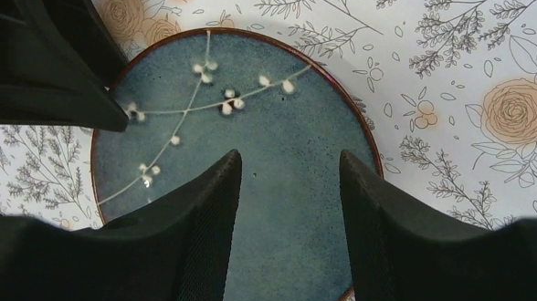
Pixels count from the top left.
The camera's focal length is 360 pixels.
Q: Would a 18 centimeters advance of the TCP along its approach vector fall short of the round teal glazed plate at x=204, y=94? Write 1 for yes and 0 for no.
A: 0
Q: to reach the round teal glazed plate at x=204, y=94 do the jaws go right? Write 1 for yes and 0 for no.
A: 0
